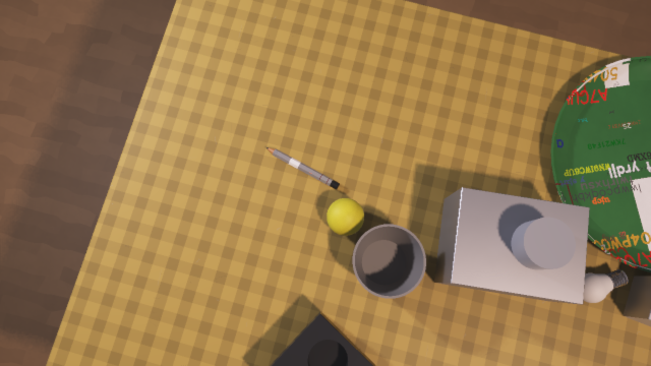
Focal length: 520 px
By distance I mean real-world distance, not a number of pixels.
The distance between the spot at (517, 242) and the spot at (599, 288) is 126 mm.
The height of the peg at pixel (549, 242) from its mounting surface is 31 mm.
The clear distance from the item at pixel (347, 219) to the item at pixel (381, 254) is 12 mm.
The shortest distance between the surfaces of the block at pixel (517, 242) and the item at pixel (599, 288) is 21 mm.
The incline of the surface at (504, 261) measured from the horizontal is 0°.
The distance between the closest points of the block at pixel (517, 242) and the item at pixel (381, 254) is 20 mm.
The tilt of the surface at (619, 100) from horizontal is 0°.
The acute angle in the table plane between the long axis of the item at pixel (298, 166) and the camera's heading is 61°.
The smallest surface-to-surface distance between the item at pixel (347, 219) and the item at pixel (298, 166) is 17 mm.
